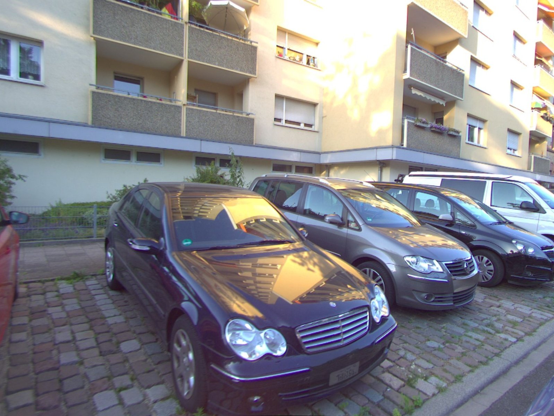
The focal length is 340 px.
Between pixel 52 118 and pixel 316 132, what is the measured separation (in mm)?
10149

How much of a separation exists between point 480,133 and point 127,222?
62.5 feet

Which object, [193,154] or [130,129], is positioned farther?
[193,154]

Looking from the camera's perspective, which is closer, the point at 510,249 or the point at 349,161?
the point at 510,249

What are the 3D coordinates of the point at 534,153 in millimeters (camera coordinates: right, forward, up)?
(16694, 21630, 3401)

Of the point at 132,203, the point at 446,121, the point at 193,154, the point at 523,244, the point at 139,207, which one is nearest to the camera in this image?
the point at 139,207

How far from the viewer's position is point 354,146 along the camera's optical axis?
14.5 m

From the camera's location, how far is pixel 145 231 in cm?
357

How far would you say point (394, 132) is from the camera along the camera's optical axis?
514 inches

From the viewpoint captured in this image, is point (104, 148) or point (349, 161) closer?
point (104, 148)

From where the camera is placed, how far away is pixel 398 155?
12.2 meters

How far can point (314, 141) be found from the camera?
52.1 feet

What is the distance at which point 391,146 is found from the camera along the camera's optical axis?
40.3 ft

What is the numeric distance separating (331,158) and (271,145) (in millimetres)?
2733

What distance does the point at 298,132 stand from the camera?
50.5 feet

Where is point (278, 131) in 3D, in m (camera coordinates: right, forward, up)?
(0.09, 14.83, 3.18)

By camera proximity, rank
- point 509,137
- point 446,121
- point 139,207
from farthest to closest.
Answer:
point 509,137
point 446,121
point 139,207

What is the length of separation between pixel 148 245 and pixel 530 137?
25856 millimetres

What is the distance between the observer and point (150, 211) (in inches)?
142

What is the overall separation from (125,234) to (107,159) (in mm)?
8722

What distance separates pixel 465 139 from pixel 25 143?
17737mm

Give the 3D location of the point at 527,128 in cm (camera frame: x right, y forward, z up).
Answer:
(1586, 2114, 482)

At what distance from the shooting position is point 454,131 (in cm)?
1470
